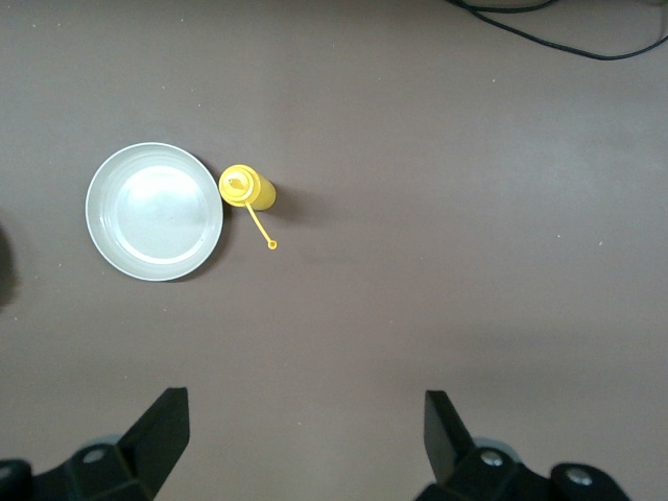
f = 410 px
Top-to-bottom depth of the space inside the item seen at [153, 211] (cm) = 1.8
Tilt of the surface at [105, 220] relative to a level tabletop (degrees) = 29
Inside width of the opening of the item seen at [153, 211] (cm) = 18.5
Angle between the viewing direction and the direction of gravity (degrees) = 4
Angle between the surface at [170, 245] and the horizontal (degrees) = 2
